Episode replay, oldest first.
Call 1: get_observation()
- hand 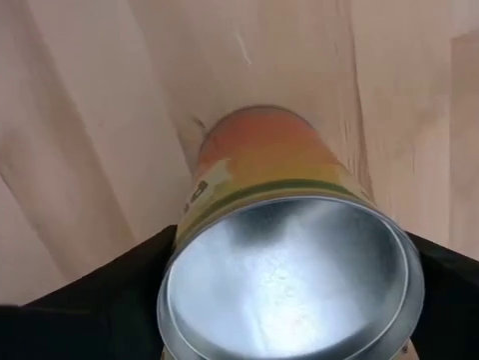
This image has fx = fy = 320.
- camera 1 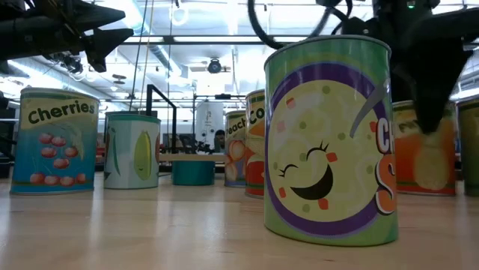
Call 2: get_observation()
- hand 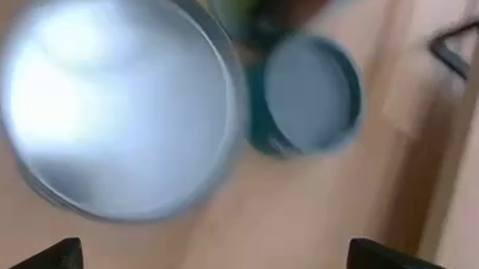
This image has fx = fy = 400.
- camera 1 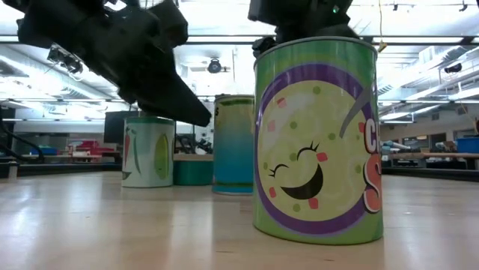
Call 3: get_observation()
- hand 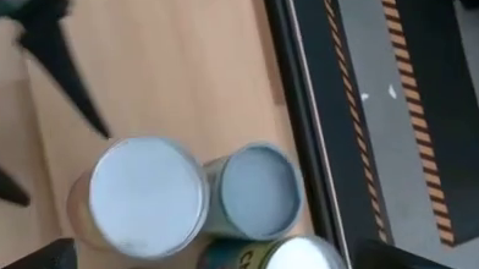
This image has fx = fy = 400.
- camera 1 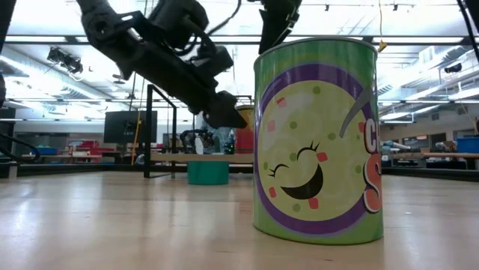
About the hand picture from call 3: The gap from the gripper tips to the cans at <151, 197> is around 12cm.
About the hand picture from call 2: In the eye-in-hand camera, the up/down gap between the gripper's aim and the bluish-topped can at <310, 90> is 3cm up.
